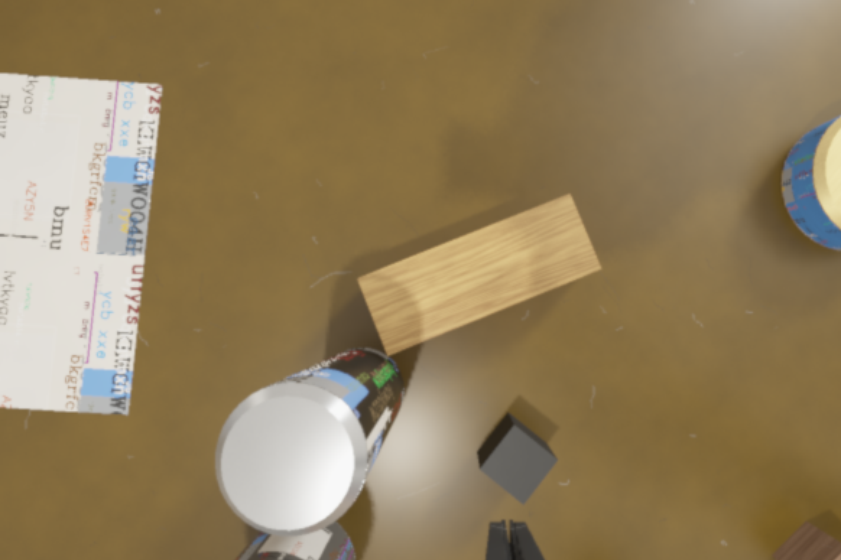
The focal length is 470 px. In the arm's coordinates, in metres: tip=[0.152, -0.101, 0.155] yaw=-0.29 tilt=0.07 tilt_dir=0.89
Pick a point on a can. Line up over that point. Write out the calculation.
Can: at (308, 442)
Going straight down, the gripper lands at: (474, 393)
Offset right in the image ≈ -0.064 m
Offset up in the image ≈ 0.010 m, ignoring height (the point only appears below the landing spot because of the viewpoint)
Image right, in the arm's axes = (cos(yaw), sin(yaw)) = (cos(-0.29), sin(-0.29)) = (0.958, -0.286)
Image up, in the arm's axes = (-sin(yaw), cos(yaw)) = (0.286, 0.958)
Move = offset right × image right + offset up × image up = -0.064 × (0.958, -0.286) + 0.010 × (0.286, 0.958) = (-0.058, 0.028) m
Goal = tip + move = (0.152, -0.101) + (-0.058, 0.028) = (0.094, -0.073) m
Distance to move = √((-0.058)² + 0.028²) = 0.064 m
Lined up already (within 0.02 m)? 0.064 ≥ 0.02, so no
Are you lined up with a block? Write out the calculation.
Block: at (516, 458)
Going straight down, the gripper lands at: (474, 393)
Offset right in the image ≈ 0.022 m
Offset up in the image ≈ -0.030 m
Image right, in the arm's axes = (cos(yaw), sin(yaw)) = (cos(-0.29), sin(-0.29)) = (0.958, -0.286)
Image up, in the arm's axes = (-sin(yaw), cos(yaw)) = (0.286, 0.958)
Move = offset right × image right + offset up × image up = 0.022 × (0.958, -0.286) + (-0.030) × (0.286, 0.958) = (0.012, -0.035) m
Goal = tip + move = (0.152, -0.101) + (0.012, -0.035) = (0.164, -0.136) m
Distance to move = √(0.012² + (-0.035)²) = 0.037 m
Lined up (within 0.02 m)? 0.037 ≥ 0.02, so no
